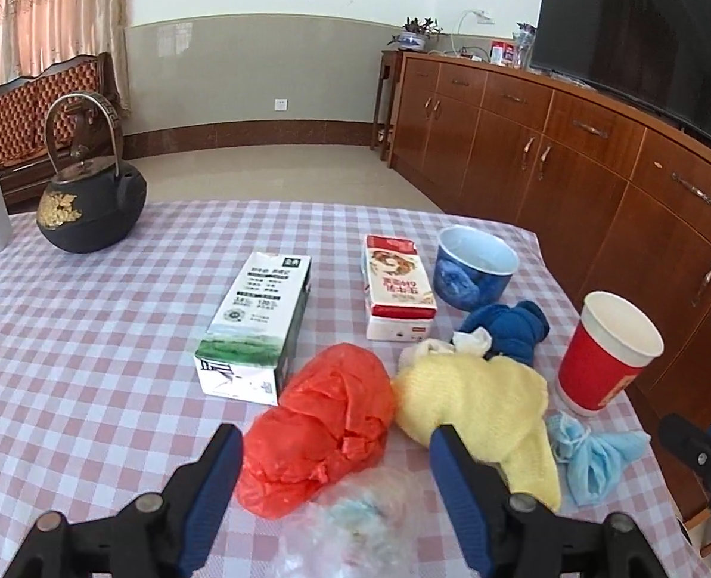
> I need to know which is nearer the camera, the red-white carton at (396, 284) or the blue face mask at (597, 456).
The blue face mask is nearer the lens.
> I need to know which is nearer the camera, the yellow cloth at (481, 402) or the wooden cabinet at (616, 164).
The yellow cloth is nearer the lens.
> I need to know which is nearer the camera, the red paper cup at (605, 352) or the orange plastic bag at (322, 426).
The orange plastic bag is nearer the lens.
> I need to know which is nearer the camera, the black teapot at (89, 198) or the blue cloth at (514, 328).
The blue cloth is nearer the lens.
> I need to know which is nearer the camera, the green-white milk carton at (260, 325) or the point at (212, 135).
The green-white milk carton at (260, 325) is nearer the lens.
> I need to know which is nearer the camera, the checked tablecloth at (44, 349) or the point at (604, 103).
The checked tablecloth at (44, 349) is nearer the lens.
